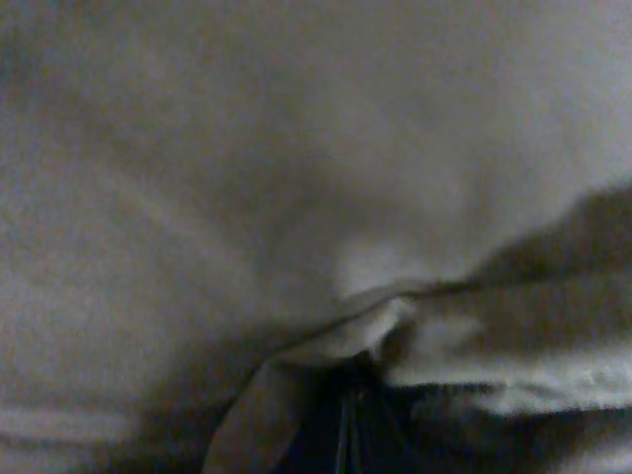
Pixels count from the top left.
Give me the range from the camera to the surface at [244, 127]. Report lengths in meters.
0.093 m.

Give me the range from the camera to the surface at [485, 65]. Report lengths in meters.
0.085 m.

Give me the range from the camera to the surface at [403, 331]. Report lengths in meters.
0.098 m.

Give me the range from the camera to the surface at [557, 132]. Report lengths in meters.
0.087 m.

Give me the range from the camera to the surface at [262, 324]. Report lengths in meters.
0.102 m.

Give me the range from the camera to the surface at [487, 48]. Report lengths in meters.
0.084 m.

